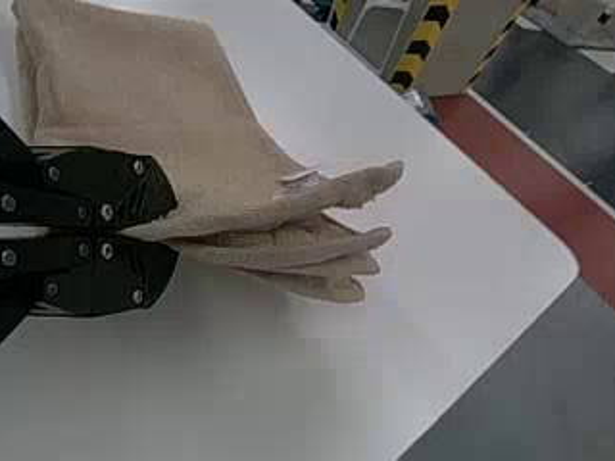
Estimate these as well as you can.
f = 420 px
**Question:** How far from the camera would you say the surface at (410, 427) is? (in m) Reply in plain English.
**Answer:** Measured from the camera, the surface at (410, 427) is 0.254 meters away.

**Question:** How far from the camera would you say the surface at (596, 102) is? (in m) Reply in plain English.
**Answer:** Measured from the camera, the surface at (596, 102) is 4.048 meters away.

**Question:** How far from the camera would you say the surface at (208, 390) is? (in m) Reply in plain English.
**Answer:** Measured from the camera, the surface at (208, 390) is 0.229 meters away.

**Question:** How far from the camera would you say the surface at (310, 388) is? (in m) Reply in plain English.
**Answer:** Measured from the camera, the surface at (310, 388) is 0.249 meters away.

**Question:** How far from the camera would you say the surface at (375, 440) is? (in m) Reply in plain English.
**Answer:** Measured from the camera, the surface at (375, 440) is 0.242 meters away.

